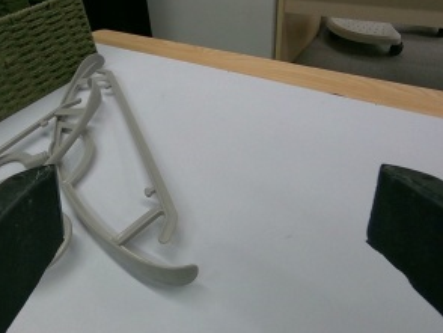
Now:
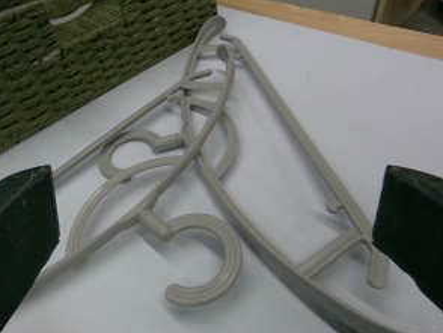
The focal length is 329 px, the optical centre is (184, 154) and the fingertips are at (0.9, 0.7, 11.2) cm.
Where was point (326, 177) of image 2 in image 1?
[152, 172]
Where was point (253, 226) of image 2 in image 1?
[89, 215]
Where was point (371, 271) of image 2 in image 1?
[161, 232]
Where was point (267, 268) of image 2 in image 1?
[98, 245]
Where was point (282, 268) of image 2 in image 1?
[104, 242]
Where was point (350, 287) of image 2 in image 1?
[155, 248]
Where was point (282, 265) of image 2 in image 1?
[103, 240]
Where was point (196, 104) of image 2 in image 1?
[66, 127]
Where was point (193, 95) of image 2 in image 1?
[67, 120]
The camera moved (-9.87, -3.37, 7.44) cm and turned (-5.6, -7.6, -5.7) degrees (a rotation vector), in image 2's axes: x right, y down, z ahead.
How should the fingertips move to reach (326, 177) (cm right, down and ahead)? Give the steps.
Match in image 1: (152, 172)
Lens distortion: small
With the camera's turn undone = (152, 172) rotated by (5.6, 7.6, 5.7) degrees = (196, 139)
Shift in x = 196 − 326 = -130 px
Pixels from centre = 196 − 184 = 12 px
Depth = (focal length × move right − pixels from centre × move ahead) ÷ shift = (329 × (-9.87) − 12 × 7.44) ÷ (-130) = (-3247.23 − 89.28) ÷ (-130) = -3336.51 ÷ (-130) = 25.7 cm
Right of the camera = (x − centre x) × depth ÷ focal length = (326 − 184) × 25.7 ÷ 329 = 11.1 cm
Down from the camera = (y − centre y) × depth ÷ focal length = (177 − 154) × 25.7 ÷ 329 = 1.8 cm
From the fingertips = (right, down, depth) − fingertips = (11.1, 1.8, 25.7) − (0.9, 0.7, 11.2) = (10.2, 1.1, 14.5) cm
If I closed now, would that point be between the fingertips? no
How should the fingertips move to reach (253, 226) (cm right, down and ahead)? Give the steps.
Match in image 1: (89, 215)
Lens distortion: small
With the camera's turn undone = (89, 215) rotated by (5.6, 7.6, 5.7) degrees = (132, 174)
Shift in x = 132 − 253 = -121 px
Pixels from centre = 132 − 184 = -52 px
Depth = (focal length × move right − pixels from centre × move ahead) ÷ shift = (329 × (-9.87) − (-52) × 7.44) ÷ (-121) = (-3247.23 − (-386.88)) ÷ (-121) = -2860.35 ÷ (-121) = 23.6 cm
Right of the camera = (x − centre x) × depth ÷ focal length = (253 − 184) × 23.6 ÷ 329 = 4.9 cm
Down from the camera = (y − centre y) × depth ÷ focal length = (226 − 154) × 23.6 ÷ 329 = 5.2 cm
From the fingertips = (right, down, depth) − fingertips = (4.9, 5.2, 23.6) − (0.9, 0.7, 11.2) = (4.0, 4.5, 12.4) cm
If I closed now, would that point be between the fingertips? no
